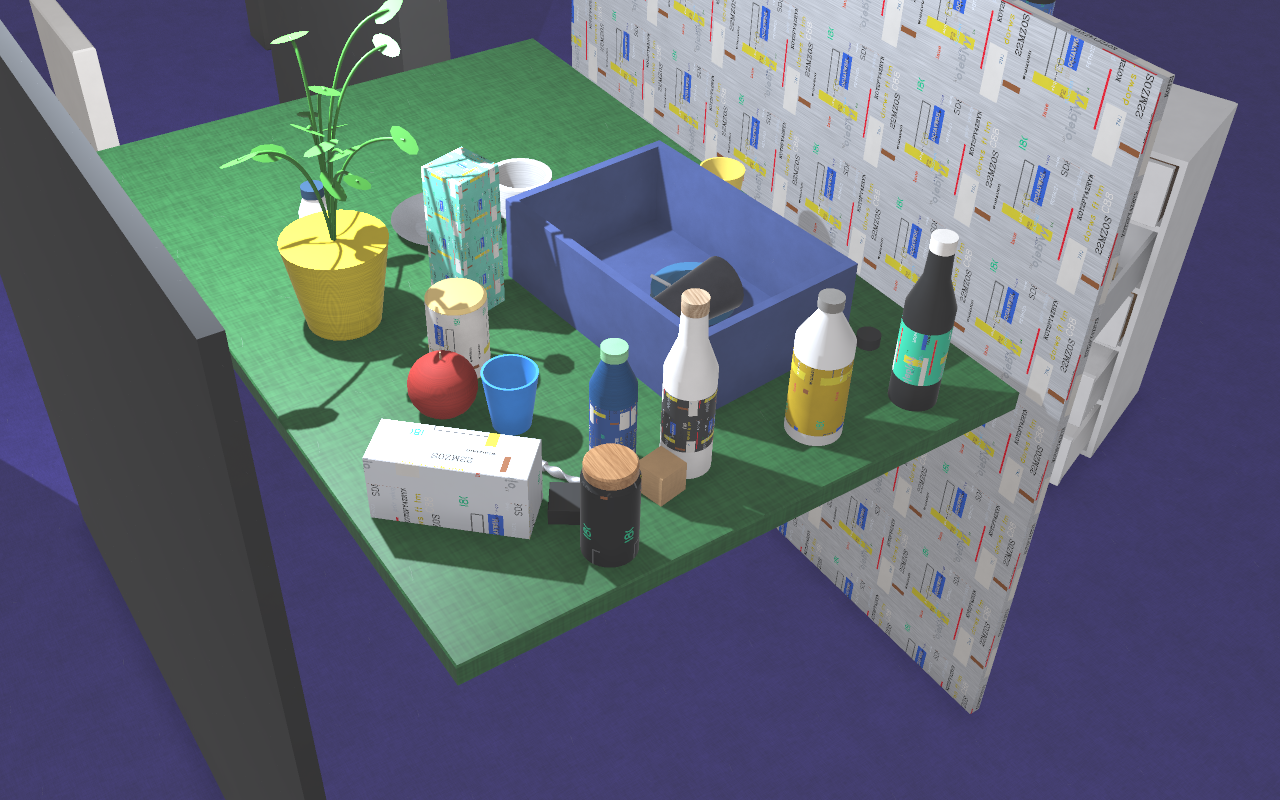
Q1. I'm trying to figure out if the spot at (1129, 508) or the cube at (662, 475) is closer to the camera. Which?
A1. the cube at (662, 475)

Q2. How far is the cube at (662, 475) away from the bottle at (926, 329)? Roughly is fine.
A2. about 1 ft

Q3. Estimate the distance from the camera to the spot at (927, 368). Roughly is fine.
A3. about 5 ft

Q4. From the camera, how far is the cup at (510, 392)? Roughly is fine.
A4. about 5 ft

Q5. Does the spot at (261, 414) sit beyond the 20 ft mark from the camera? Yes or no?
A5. no

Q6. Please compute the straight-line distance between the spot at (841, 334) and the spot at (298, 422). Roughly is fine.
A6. about 2 ft

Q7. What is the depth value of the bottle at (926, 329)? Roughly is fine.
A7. about 5 ft

